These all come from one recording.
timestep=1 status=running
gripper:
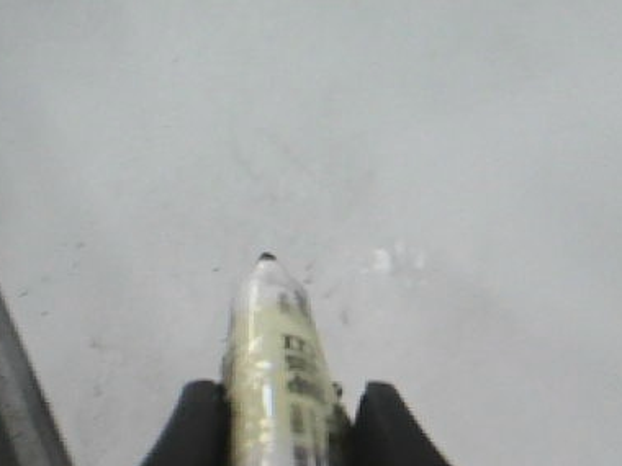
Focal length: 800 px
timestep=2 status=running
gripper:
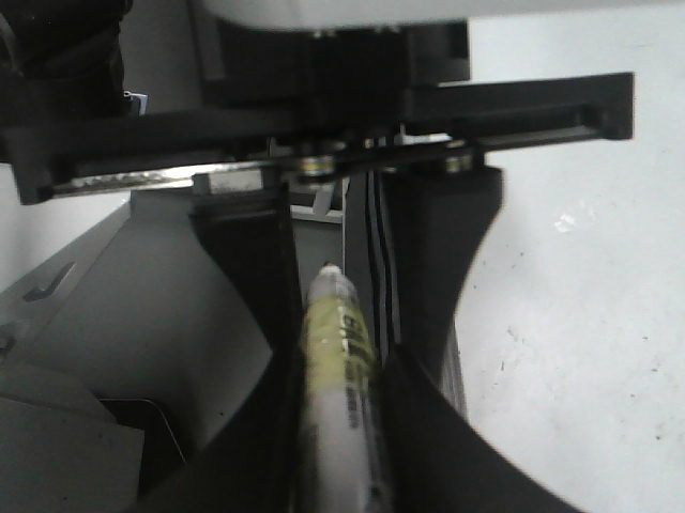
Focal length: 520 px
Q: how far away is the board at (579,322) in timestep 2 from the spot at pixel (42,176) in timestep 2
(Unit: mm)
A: 220
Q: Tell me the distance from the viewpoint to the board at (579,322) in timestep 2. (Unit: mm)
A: 242
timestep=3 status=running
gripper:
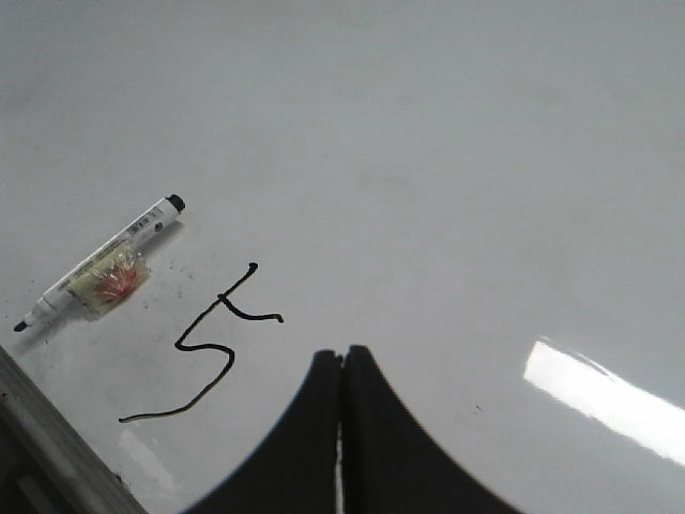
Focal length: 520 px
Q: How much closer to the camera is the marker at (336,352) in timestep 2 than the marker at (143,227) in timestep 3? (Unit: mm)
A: 257
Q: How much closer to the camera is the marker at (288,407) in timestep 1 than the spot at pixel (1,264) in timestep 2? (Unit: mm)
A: 289
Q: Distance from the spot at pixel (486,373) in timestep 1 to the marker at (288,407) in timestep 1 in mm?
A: 125
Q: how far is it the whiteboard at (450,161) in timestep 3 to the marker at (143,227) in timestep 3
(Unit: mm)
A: 219
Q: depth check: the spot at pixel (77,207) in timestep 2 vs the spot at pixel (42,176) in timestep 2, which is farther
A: spot at pixel (77,207) in timestep 2
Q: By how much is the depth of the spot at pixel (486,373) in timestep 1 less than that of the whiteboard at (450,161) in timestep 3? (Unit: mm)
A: 157
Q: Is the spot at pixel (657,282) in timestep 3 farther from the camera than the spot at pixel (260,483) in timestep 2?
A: Yes
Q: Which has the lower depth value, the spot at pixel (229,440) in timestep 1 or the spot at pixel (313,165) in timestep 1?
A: spot at pixel (229,440) in timestep 1
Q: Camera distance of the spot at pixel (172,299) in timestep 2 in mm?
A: 1231
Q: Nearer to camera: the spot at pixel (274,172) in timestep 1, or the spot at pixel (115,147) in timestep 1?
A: spot at pixel (274,172) in timestep 1
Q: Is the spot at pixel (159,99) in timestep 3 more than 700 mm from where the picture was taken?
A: No
